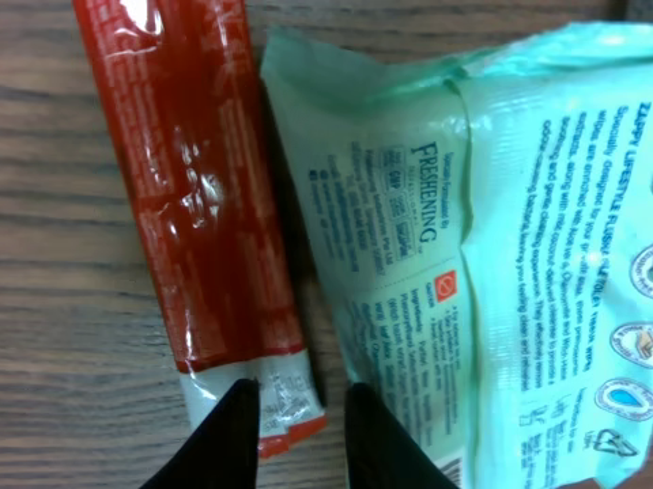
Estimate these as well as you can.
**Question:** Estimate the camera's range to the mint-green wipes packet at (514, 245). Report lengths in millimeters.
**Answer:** 86

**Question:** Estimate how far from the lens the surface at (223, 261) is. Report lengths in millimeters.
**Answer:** 90

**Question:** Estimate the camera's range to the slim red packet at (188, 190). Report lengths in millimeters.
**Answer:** 86

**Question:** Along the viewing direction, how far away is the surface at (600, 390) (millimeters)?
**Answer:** 102

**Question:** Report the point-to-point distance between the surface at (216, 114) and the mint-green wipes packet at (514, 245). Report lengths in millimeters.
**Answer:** 62

